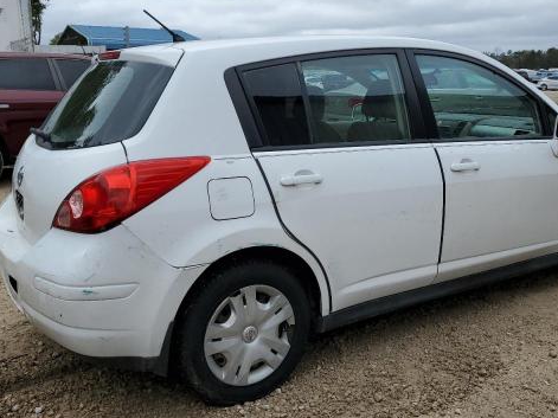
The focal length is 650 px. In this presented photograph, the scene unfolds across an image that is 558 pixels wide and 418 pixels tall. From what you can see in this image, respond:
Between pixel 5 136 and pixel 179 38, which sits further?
pixel 5 136

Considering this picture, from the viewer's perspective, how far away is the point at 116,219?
251cm

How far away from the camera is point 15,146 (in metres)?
8.02

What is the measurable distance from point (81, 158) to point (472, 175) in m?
1.99

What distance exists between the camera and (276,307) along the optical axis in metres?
2.90

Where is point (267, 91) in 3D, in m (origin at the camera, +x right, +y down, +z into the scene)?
(-0.05, -0.53, 2.96)

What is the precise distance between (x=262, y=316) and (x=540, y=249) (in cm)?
201

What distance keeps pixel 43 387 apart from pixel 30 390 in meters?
0.06

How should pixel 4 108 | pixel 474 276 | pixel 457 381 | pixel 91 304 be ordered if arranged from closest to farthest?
1. pixel 91 304
2. pixel 457 381
3. pixel 474 276
4. pixel 4 108

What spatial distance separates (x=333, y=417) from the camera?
285 centimetres

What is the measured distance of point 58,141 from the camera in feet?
9.92

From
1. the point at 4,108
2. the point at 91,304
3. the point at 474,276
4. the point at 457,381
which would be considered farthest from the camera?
the point at 4,108

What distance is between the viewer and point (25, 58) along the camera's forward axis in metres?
8.29

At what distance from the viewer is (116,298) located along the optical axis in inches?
100

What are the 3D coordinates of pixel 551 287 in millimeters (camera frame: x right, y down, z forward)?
(1830, 525, 4299)

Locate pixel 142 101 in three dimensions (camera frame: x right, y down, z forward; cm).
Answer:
(-57, -45, 277)

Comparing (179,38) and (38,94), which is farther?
(38,94)

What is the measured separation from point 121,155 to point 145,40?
88.7ft

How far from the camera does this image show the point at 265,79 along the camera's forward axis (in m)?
2.97

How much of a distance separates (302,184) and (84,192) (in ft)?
3.03

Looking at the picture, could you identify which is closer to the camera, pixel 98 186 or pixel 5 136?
pixel 98 186

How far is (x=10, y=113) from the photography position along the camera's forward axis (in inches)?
312

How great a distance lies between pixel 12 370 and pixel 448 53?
2839mm
